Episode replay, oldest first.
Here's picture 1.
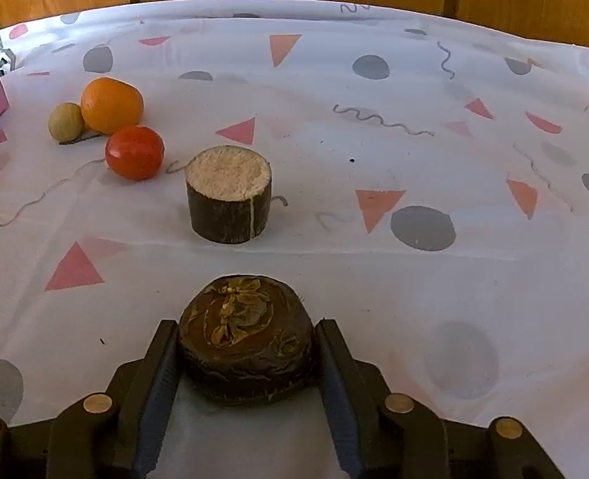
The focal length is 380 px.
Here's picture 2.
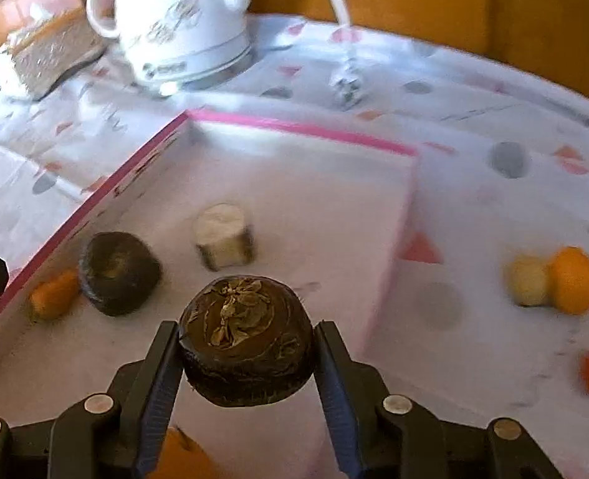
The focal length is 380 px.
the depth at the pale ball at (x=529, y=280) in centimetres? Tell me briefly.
Roughly 18.4 cm.
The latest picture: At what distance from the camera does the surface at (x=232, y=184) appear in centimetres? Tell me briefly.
26.3 cm, roughly.
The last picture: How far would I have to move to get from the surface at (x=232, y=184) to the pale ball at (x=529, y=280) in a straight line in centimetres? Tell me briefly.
Straight line: 20.1 cm.
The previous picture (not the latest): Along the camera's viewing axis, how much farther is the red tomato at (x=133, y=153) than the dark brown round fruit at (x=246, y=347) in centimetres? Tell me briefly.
Roughly 7.1 cm farther from the camera.
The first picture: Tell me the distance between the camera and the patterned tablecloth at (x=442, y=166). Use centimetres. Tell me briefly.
Somewhere near 19.8 cm.
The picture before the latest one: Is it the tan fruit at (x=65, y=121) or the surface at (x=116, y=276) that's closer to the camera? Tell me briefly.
The surface at (x=116, y=276) is nearer.
